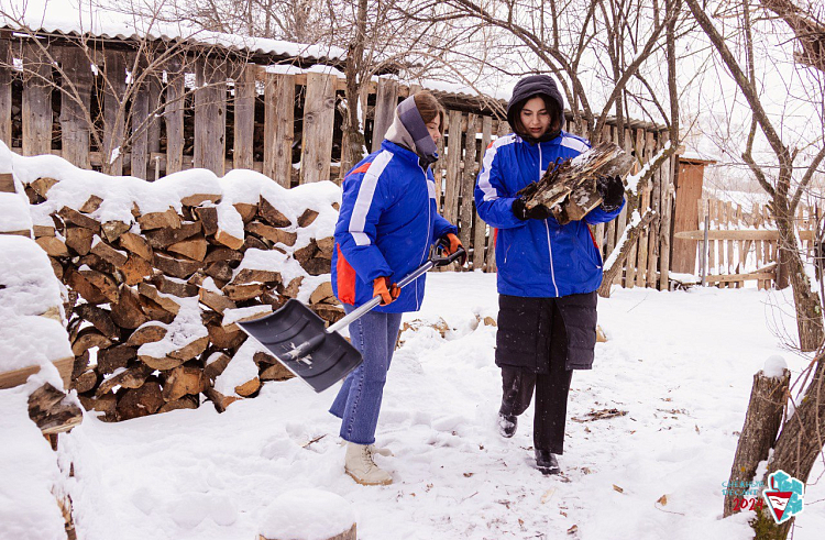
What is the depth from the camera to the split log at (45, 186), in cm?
336.5
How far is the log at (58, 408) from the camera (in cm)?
173.0
